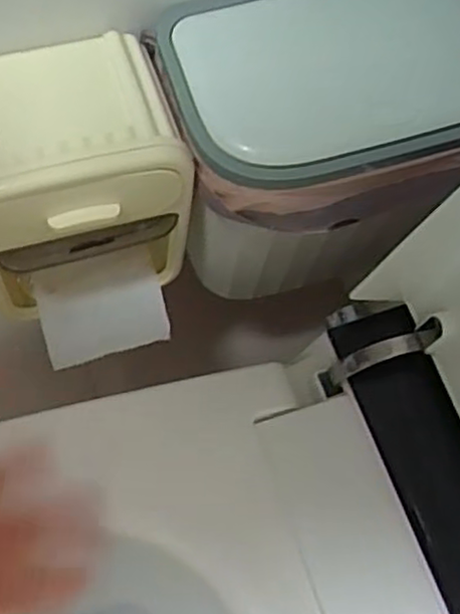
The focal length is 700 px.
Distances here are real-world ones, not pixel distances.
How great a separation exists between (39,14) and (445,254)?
31.2 cm

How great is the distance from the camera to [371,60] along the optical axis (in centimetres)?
48.6

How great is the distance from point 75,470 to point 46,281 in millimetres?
215

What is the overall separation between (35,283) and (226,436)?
0.750 ft

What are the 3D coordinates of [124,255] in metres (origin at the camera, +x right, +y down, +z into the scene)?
(-0.094, -0.045, 0.607)

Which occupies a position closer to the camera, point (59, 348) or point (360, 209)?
point (360, 209)

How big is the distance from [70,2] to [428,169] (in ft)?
0.893

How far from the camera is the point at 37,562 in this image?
0.399 meters

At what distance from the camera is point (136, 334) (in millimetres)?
595

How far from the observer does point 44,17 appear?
45.7 centimetres

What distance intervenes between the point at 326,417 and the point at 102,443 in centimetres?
16.3

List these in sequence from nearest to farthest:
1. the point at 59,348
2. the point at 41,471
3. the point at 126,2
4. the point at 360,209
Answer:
the point at 41,471 < the point at 126,2 < the point at 360,209 < the point at 59,348

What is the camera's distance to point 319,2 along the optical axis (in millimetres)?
502

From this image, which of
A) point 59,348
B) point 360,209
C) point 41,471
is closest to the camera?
point 41,471

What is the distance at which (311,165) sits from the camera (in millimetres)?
457

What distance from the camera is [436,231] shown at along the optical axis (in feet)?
1.398

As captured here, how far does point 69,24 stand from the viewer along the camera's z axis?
469 millimetres

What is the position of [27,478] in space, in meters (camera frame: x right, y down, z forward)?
(-0.122, 0.103, 0.417)

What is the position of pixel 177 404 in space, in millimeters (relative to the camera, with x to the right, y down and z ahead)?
(-38, 69, 497)

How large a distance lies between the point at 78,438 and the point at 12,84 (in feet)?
0.799

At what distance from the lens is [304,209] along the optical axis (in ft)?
1.610

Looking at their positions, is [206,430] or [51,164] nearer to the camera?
[51,164]
